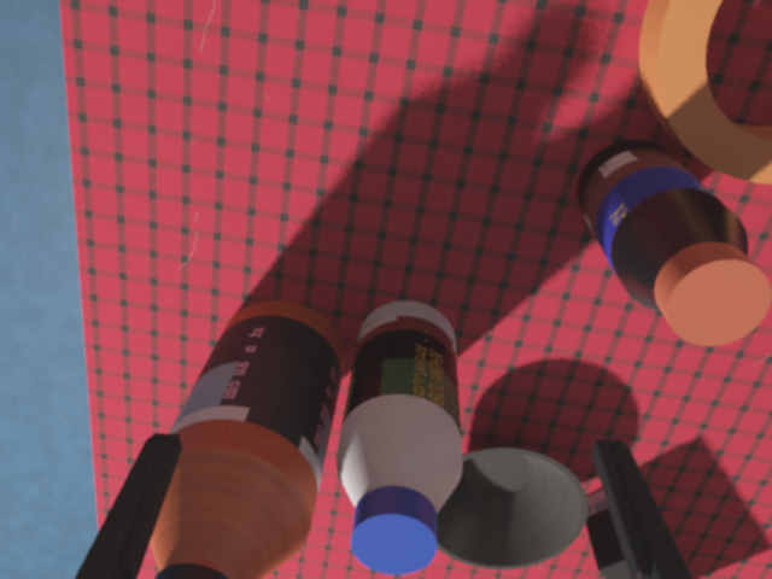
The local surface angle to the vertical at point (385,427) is 26 degrees.
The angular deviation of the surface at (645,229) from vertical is 22 degrees.
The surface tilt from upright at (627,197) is 0 degrees.
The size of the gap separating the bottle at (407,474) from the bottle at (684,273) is 8.3 cm.
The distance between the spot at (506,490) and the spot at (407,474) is 16.1 cm.
